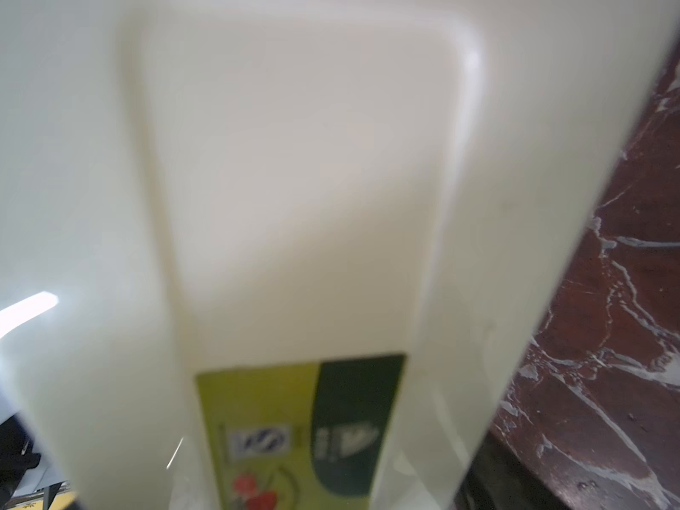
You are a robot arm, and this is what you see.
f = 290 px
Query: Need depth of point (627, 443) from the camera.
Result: I'd say 188 mm.
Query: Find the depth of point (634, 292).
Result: Depth: 189 mm.
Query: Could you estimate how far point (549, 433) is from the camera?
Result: 216 mm or so.
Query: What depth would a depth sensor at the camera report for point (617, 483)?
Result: Looks like 190 mm.
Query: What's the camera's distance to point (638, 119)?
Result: About 191 mm from the camera.
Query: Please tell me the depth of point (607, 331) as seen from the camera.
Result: Roughly 197 mm from the viewpoint.
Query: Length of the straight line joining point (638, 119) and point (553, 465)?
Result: roughly 216 mm
